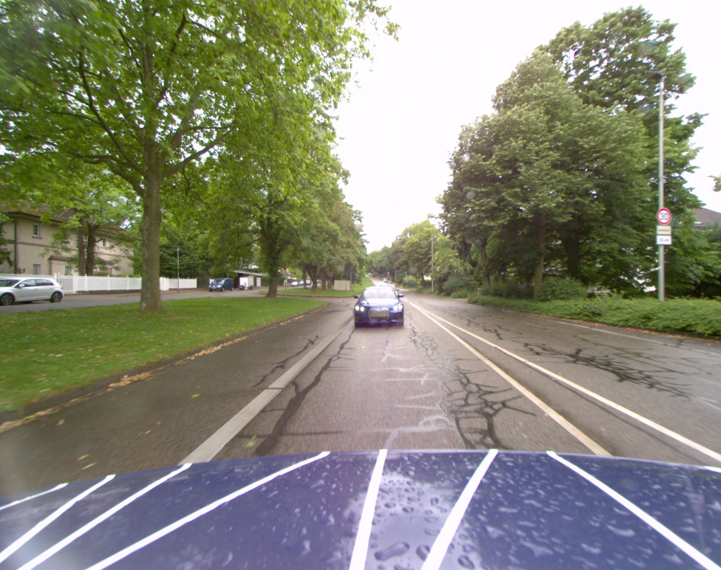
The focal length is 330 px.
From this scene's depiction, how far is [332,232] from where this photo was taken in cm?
2622

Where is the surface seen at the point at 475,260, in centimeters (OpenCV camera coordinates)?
(1440, -305, 3930)

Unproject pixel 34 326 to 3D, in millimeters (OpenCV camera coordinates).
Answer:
(-9274, 1185, 10128)

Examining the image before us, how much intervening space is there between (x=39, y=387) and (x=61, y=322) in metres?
6.73

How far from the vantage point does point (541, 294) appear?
55.3 ft

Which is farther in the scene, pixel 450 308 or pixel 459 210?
pixel 450 308

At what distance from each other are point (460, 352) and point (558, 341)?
345 centimetres

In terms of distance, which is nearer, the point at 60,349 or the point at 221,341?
the point at 60,349

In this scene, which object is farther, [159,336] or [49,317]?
[49,317]

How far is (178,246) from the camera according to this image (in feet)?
123

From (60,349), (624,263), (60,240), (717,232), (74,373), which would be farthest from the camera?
(60,240)

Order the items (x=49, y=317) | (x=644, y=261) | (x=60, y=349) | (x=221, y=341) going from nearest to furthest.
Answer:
(x=60, y=349)
(x=221, y=341)
(x=49, y=317)
(x=644, y=261)

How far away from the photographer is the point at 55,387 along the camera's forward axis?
558 cm

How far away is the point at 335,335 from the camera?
11.0 metres

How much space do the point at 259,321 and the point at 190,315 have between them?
2826 millimetres

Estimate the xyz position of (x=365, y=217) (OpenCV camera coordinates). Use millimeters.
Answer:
(1075, -10364, 50501)

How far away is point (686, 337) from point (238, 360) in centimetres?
1279

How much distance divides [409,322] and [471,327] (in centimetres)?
281

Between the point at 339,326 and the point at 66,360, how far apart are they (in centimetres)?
802

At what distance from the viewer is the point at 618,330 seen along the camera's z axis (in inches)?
441

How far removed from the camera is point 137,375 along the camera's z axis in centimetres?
647

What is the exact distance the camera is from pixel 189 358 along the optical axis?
312 inches

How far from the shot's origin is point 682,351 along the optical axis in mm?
9313
